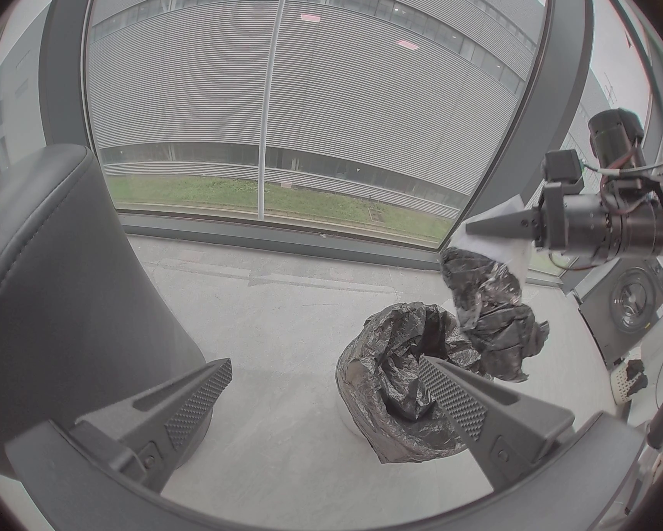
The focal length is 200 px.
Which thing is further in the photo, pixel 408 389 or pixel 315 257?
pixel 315 257

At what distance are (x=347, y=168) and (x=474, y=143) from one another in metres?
0.429

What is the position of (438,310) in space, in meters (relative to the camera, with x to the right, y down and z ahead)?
(0.184, 0.078, 0.319)

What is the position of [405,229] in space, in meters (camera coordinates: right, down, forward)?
(0.283, -0.135, 0.735)

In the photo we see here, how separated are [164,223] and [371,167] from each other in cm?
71.7

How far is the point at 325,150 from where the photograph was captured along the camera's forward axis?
51.5cm

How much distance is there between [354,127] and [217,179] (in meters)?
0.435

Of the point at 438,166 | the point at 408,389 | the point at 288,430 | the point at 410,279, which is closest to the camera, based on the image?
the point at 408,389

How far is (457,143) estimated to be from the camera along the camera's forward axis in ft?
1.650

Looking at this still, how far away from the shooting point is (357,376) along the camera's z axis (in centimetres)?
23.1

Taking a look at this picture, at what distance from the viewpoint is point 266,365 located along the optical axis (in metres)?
0.408

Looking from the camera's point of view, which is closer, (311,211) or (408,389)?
(408,389)

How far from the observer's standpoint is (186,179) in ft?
1.702

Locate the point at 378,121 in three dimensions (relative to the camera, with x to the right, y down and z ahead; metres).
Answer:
(0.129, -0.388, 0.462)

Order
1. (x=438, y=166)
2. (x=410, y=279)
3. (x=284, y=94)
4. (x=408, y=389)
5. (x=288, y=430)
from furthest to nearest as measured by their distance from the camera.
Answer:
(x=410, y=279) → (x=438, y=166) → (x=284, y=94) → (x=288, y=430) → (x=408, y=389)

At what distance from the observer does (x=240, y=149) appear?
0.485 m

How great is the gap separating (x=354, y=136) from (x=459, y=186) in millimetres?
415

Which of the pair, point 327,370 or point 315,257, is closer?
point 327,370

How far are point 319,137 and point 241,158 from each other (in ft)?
0.759

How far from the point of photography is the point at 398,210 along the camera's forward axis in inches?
26.52

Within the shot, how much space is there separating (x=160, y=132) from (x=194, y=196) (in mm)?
236

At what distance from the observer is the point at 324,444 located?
32.3 cm

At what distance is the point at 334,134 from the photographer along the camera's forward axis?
0.485 m
